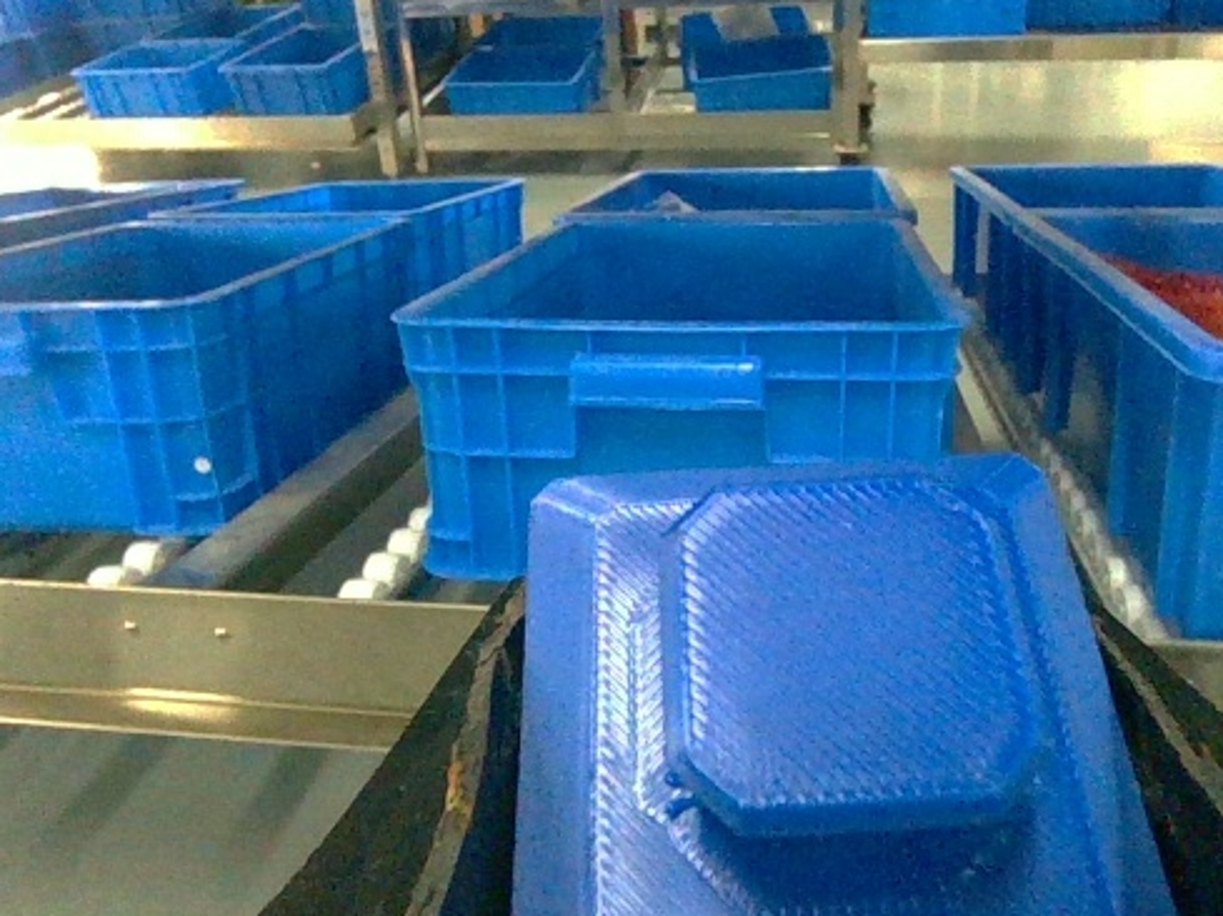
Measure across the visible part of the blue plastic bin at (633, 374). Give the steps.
Physical span ~ 31.6 cm
Endpoints: (423, 433), (948, 288)
Span in pixels = sqrt((948 - 423)**2 + (433 - 288)**2) = 545 px
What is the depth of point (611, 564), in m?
0.073
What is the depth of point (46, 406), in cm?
63.5
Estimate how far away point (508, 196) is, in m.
1.341
